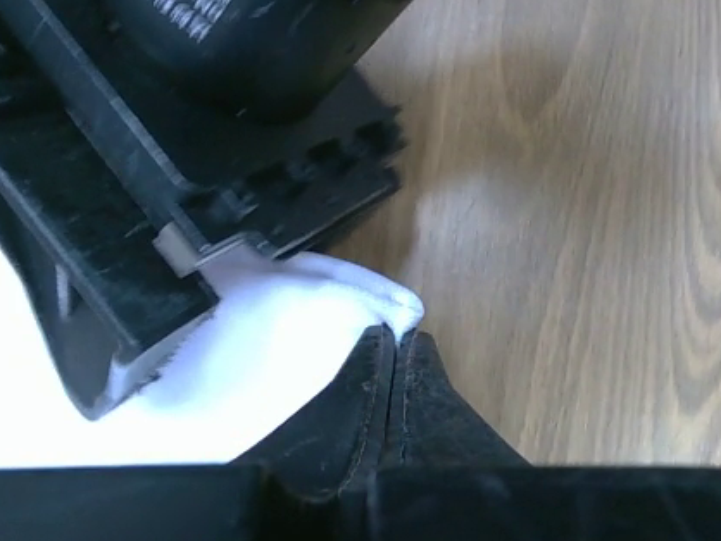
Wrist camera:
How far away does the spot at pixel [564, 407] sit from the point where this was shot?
Its depth is about 21.2 centimetres.
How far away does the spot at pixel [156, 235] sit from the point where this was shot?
Its depth is about 14.0 centimetres.
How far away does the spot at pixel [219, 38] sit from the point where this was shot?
Its depth is about 12.2 centimetres.
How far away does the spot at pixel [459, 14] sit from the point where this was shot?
Its depth is about 22.5 centimetres.
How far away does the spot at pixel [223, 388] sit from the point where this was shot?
Its depth is about 22.3 centimetres.
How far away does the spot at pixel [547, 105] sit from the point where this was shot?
Its depth is about 21.8 centimetres.
